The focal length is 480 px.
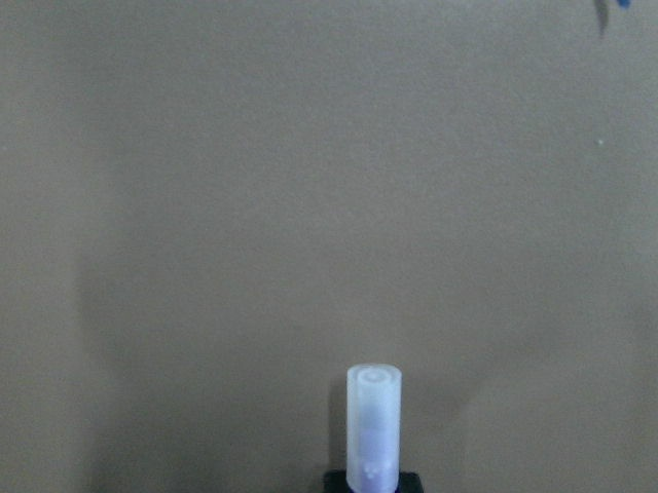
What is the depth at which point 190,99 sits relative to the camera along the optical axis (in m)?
0.143

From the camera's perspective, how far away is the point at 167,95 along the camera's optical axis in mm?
142

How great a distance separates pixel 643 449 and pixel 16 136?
0.227 meters

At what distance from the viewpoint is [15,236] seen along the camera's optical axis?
0.150m

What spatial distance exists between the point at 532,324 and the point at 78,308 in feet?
0.481

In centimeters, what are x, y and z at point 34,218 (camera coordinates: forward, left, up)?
(14.9, 9.3, 0.8)

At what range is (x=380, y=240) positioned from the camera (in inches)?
5.89

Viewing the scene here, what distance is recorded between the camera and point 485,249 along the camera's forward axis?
15.0 centimetres

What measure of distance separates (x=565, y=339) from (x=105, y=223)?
152 millimetres

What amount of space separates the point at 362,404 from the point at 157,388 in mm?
71

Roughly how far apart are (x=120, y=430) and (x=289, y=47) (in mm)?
136

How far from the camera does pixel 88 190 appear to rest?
0.483 feet

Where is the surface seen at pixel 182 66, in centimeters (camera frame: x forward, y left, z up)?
(14.1, 4.4, 5.3)

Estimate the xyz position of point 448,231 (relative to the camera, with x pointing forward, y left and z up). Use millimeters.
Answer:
(149, -37, 4)

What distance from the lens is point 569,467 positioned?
6.37 inches

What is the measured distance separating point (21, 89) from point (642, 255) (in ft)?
0.650

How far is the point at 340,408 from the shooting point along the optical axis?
0.520ft

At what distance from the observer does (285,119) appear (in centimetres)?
14.3
